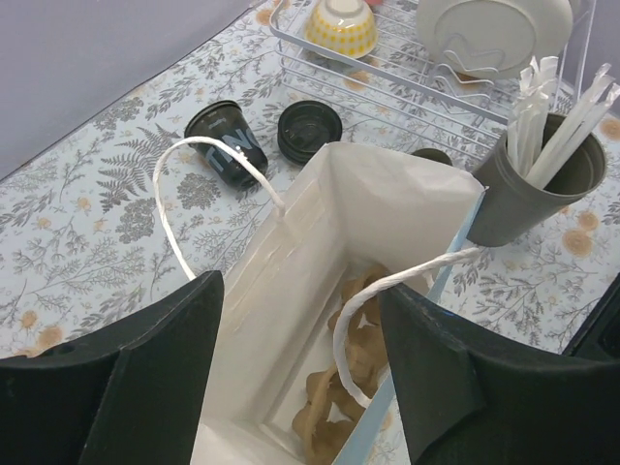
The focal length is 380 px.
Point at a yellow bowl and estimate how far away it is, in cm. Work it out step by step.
Location: (341, 27)
Opposite edges: (305, 29), (376, 29)
Apparent span = 376 - 305 = 71 px
Physical span ≈ 11.0 cm
Depth = focal length * physical span / apparent span = 380 * 11.0 / 71 = 58.9 cm
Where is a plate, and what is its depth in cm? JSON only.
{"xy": [489, 29], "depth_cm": 49.9}
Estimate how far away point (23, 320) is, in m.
0.48
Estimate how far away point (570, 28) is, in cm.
46.5
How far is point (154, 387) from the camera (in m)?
0.09
